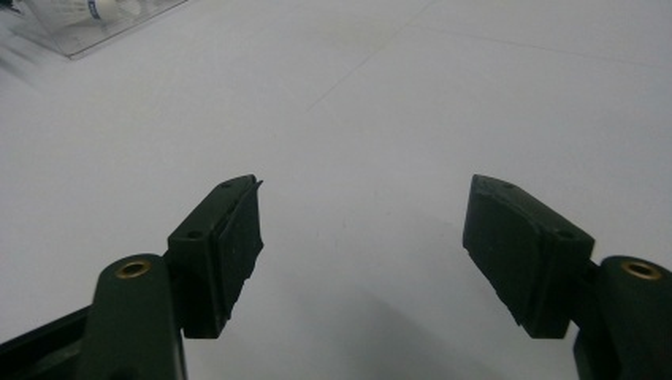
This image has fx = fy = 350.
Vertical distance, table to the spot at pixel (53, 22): 1 inch
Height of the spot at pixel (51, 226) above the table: 0 inches
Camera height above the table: 5 inches
